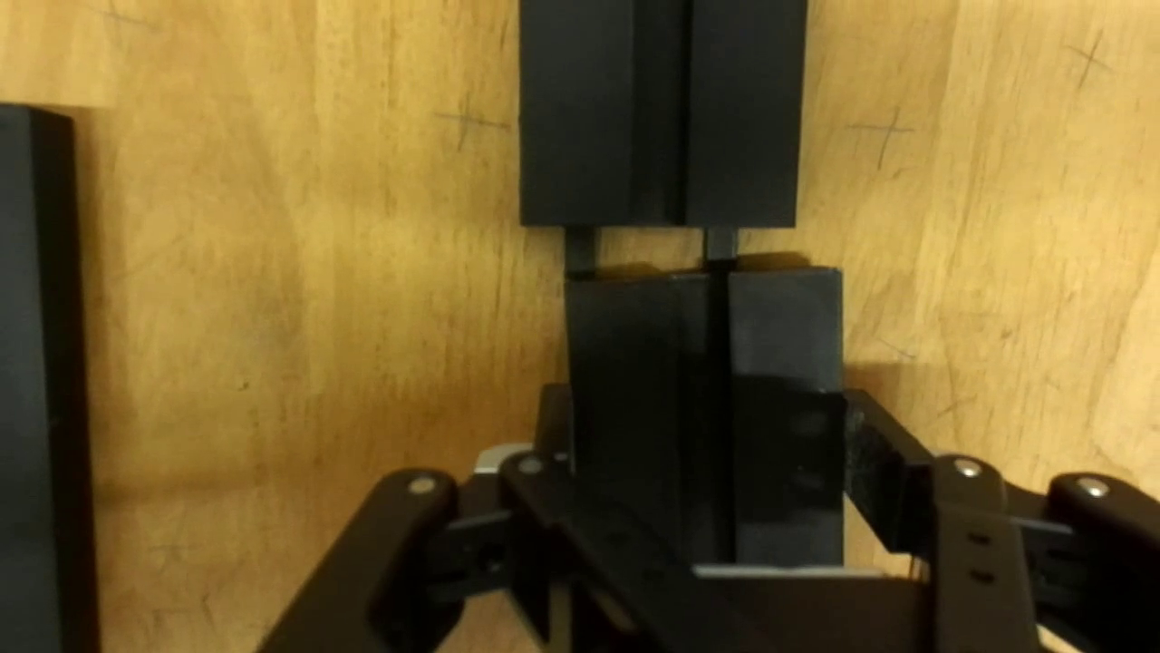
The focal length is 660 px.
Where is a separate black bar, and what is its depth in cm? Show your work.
Position in the image: (747, 39)
Edge pixels: (688, 111), (801, 115)
Size in pixels = sqrt((801 - 688)**2 + (115 - 111)**2) = 113 px
Physical size ~ 2.5 cm
Depth = focal length * physical size / size in pixels = 660 * 2.5 / 113 = 14.6 cm
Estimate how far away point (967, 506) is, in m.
0.10
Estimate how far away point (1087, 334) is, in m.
0.17
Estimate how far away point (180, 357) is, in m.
0.17
